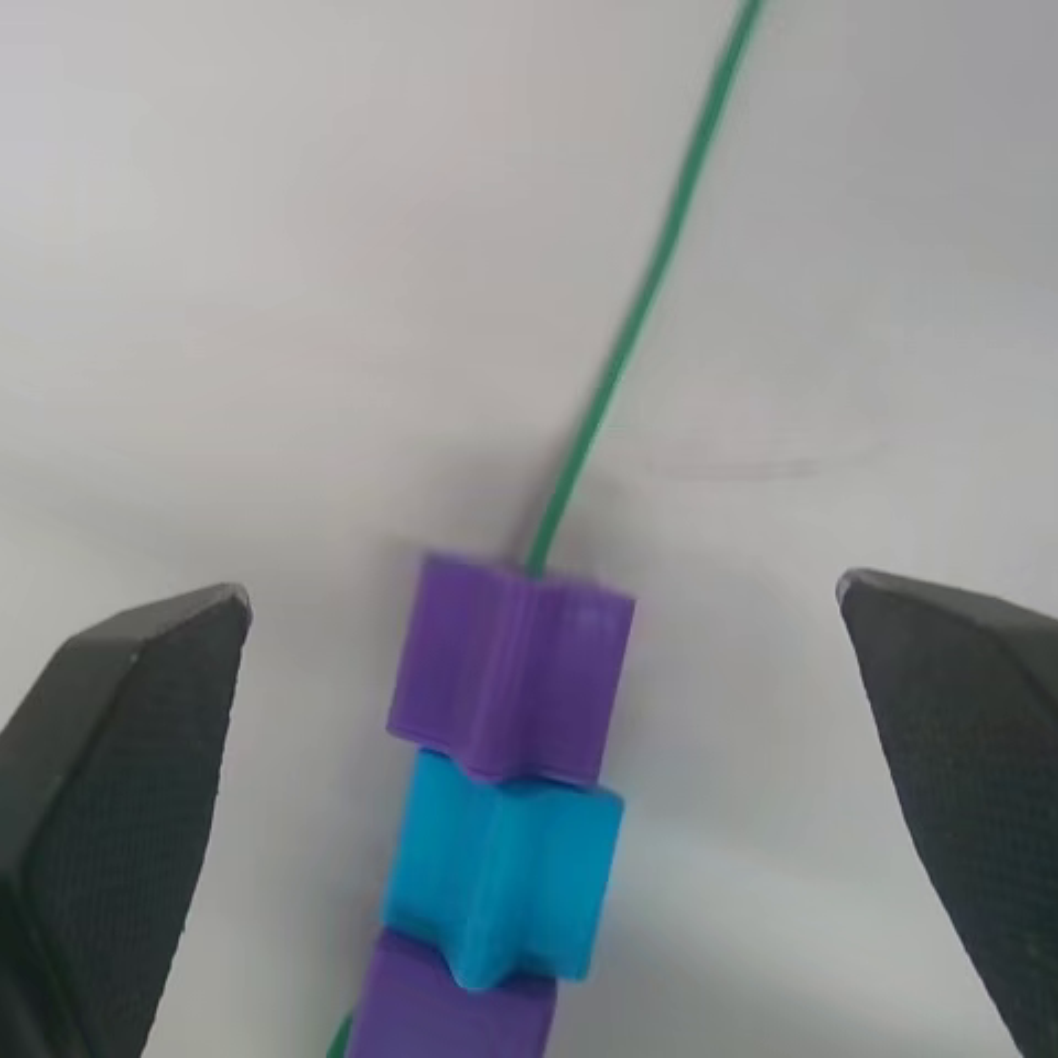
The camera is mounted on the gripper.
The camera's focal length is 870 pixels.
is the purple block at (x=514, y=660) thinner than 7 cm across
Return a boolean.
true
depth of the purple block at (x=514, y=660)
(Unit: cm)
around 11.0 cm
